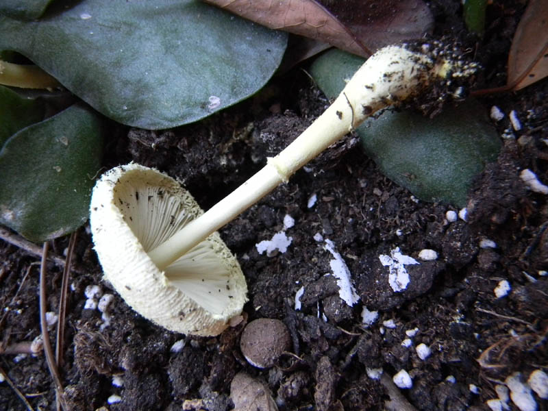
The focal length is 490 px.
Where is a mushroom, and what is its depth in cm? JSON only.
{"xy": [189, 241], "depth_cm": 10.0}
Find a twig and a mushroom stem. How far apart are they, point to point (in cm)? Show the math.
Twig: pixel (64, 302), depth ~ 11.4 cm
Mushroom stem: pixel (320, 135), depth ~ 9.6 cm
Difference across the image ~ 6.9 cm
Depth difference = 11.4 - 9.6 = 1.8 cm
Total distance = sqrt(difference across the image**2 + depth difference**2) = sqrt(6.9**2 + 1.8**2) = 7.1 cm
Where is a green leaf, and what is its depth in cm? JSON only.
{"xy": [420, 139], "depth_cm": 10.2}
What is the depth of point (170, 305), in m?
0.087
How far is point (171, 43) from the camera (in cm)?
10.9
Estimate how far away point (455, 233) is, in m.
0.100
